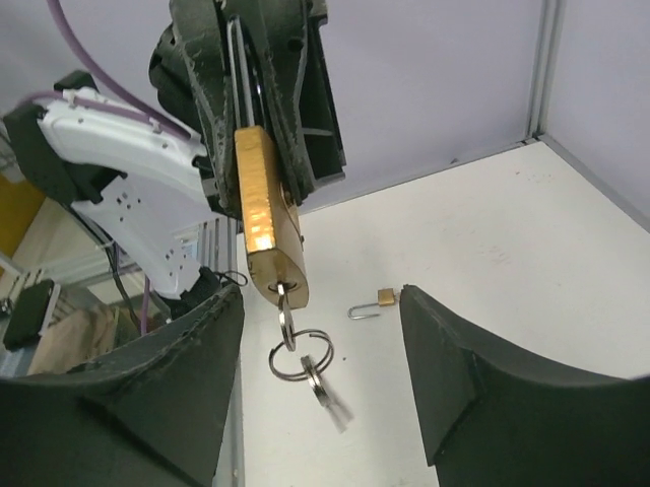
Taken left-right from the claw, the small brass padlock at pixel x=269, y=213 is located 15 mm to the left.
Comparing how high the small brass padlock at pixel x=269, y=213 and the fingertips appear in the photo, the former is higher.
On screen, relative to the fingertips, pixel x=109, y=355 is lower.
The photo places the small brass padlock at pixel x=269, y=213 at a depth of 113 mm.
